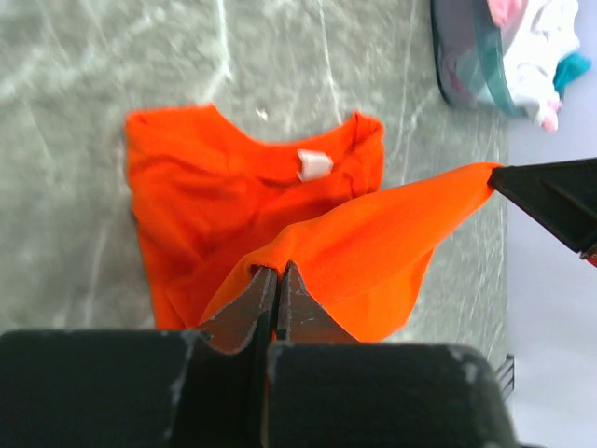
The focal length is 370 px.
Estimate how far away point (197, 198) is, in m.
0.236
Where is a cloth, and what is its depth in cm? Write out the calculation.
Location: (225, 209)
Opposite edges: (133, 211), (449, 233)
Size in the image = √((449 − 133)² + (233 − 211)²) = 317 px
Real size ≈ 20.0 cm
Depth = focal length × real size ÷ size in the image = 370 × 20.0 ÷ 317 = 23.3 cm
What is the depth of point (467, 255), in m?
0.569
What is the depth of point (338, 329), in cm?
8.2
